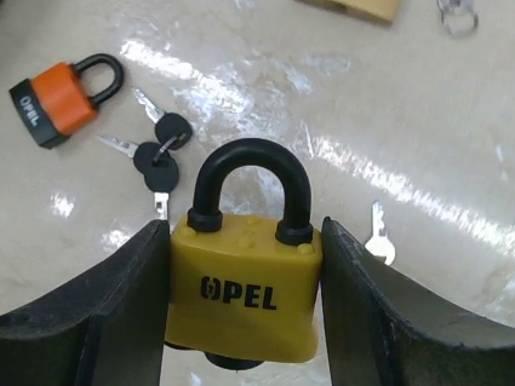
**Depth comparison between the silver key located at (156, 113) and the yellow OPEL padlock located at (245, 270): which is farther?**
The silver key is the farther one.

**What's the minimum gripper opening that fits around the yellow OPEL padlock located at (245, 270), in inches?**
Somewhere near 1.6 in.

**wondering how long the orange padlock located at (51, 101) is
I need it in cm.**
I'd say 7.2 cm.

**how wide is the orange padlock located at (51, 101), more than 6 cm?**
No.

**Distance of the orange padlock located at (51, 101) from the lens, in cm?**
It's 30.4 cm away.

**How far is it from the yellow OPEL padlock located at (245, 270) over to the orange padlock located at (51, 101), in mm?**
Looks like 229 mm.

